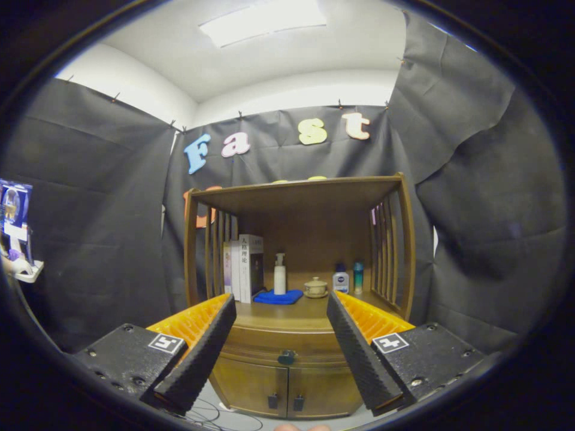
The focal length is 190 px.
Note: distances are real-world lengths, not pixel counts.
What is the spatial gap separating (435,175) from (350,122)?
762 mm

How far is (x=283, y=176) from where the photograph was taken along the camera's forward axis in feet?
3.95

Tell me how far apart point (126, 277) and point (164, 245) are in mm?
434

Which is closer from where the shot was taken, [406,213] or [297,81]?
[406,213]

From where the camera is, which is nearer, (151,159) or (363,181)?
(363,181)

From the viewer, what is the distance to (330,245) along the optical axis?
708mm

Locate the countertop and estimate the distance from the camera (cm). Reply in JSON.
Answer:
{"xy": [308, 311], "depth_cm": 49.8}

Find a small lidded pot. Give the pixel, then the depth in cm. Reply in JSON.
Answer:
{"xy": [315, 287], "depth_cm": 62.7}

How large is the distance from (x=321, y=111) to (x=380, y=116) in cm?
46.5

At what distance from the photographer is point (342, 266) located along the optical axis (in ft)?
2.17

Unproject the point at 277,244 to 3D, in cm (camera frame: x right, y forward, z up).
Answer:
(-4.1, 74.7, -13.0)

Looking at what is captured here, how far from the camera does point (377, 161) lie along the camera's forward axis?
1082 millimetres

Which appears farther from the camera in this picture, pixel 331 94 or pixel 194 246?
pixel 331 94

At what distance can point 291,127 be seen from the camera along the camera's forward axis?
1.29 metres

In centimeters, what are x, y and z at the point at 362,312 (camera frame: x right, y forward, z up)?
(5.4, 11.2, -7.8)

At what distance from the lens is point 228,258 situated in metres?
0.62

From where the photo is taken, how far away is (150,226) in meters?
1.09

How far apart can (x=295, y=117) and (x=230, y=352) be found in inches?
63.74

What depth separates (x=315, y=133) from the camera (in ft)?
4.06

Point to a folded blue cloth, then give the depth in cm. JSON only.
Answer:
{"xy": [281, 299], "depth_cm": 58.3}

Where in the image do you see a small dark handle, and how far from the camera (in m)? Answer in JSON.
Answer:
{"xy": [286, 357], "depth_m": 0.330}
